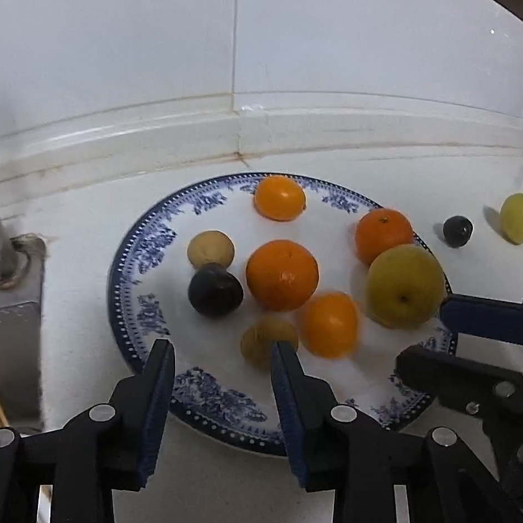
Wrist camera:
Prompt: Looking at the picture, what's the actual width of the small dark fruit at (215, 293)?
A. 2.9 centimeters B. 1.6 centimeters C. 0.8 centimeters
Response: A

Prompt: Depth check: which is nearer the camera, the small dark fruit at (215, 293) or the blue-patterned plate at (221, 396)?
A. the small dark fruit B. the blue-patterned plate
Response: B

